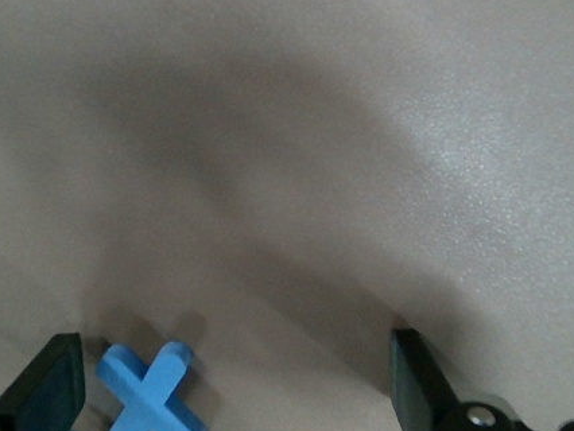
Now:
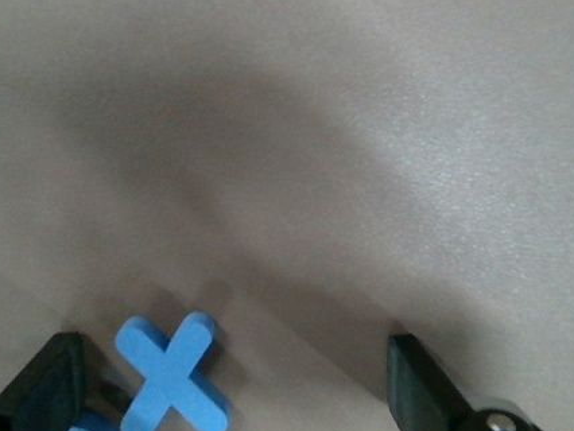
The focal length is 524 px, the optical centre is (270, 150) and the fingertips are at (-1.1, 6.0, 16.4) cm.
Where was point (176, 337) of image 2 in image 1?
[153, 367]
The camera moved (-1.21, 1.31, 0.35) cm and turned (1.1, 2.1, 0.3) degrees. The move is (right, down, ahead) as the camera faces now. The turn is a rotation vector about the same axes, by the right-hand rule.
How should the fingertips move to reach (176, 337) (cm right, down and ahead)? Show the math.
Match in image 1: (153, 367)
Lens distortion: small
Without the rotation = (153, 367) rotated by (-1.1, -2.1, -0.3) degrees = (133, 382)
Parallax in y = 382 - 337 = 45 px
Pixels from centre = 382 - 150 = 232 px
Depth = (focal length · move down - pixels from centre · move ahead) / parallax = (524 · 1.31 - 232 · 0.35) / 45 = (686.44 - 81.2) / 45 = 605.24 / 45 = 13.4 cm
Right of the camera = (x - centre x) · depth / focal length = (176 - 270) · 13.4 / 524 = -2.4 cm
Down from the camera = (y - centre y) · depth / focal length = (337 - 150) · 13.4 / 524 = 4.8 cm
From the fingertips = (right, down, depth) - fingertips = (-2.4, 4.8, 13.4) - (-1.1, 6.0, 16.4) = (-1.3, -1.2, -3.0) cm
If I closed now, would that point be between the fingertips? maybe
